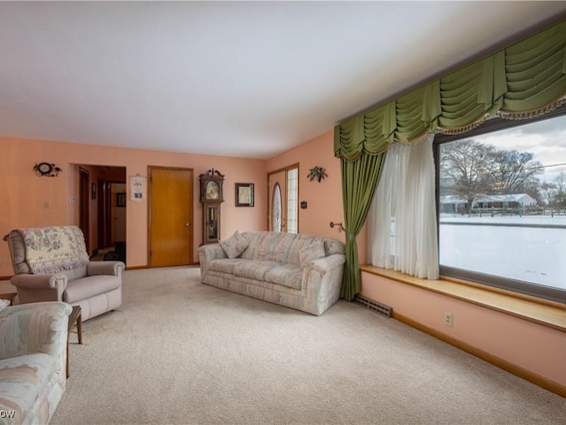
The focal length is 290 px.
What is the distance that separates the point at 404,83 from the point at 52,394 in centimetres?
362

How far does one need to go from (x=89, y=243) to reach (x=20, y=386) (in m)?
6.68

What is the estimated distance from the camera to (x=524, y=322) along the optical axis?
7.15 feet

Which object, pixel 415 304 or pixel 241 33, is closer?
pixel 241 33

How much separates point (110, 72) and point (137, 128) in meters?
1.92

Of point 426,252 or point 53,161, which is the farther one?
point 53,161

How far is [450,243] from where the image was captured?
3206 mm

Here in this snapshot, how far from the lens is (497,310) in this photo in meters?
2.33

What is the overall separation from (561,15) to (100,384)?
398cm

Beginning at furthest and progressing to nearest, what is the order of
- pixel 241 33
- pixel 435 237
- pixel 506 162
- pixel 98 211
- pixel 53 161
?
pixel 98 211, pixel 53 161, pixel 435 237, pixel 506 162, pixel 241 33

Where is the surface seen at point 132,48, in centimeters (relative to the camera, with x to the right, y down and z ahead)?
(-117, -127, 226)

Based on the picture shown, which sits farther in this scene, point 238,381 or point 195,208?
point 195,208

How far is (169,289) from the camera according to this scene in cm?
446

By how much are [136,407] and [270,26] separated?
2.63 m

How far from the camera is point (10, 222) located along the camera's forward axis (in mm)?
5019

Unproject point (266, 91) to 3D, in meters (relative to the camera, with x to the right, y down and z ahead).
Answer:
(-0.17, -1.27, 3.08)

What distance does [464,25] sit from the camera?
6.65ft

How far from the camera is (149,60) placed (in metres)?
2.45

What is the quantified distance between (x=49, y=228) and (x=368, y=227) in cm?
401

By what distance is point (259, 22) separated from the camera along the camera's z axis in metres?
1.97

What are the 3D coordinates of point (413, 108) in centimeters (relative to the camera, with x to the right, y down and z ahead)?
(131, -106, 300)

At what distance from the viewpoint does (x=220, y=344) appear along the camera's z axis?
2680 mm

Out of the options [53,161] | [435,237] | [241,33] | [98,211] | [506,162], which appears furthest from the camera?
[98,211]
